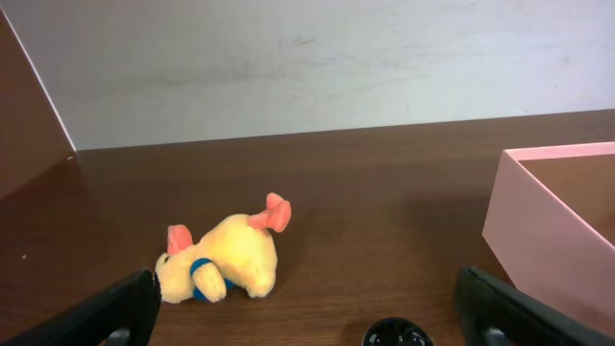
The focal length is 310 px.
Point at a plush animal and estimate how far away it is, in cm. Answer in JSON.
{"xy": [232, 259], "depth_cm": 28.3}
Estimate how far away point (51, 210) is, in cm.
46.9
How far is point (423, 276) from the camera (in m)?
0.297
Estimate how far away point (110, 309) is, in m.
0.073
